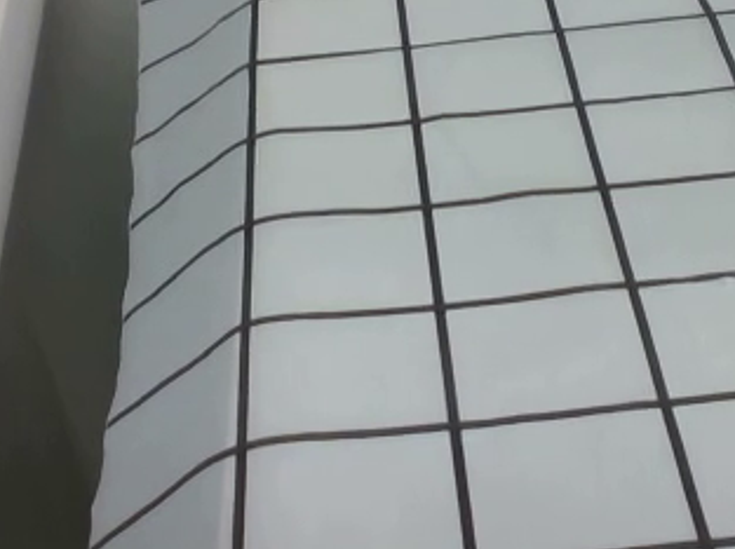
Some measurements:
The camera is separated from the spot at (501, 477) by 34.6cm.
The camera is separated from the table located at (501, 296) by 39.4cm.
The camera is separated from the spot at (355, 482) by 35.1cm.
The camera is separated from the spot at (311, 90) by 47.9cm.
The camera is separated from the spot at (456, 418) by 36.2cm.
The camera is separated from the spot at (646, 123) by 44.7cm.
